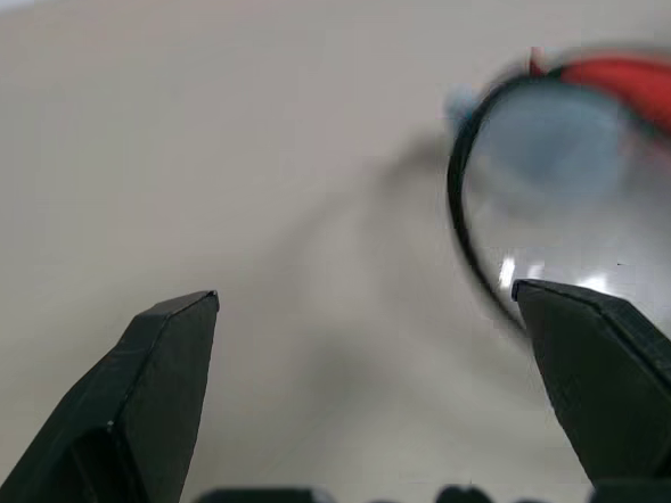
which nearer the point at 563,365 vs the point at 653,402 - The point at 653,402.
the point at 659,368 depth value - 64 mm.
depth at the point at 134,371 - 64 mm.
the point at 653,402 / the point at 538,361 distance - 32 mm.
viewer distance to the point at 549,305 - 90 mm.
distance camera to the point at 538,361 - 95 mm.
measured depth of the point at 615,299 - 79 mm.
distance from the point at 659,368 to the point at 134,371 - 74 mm.
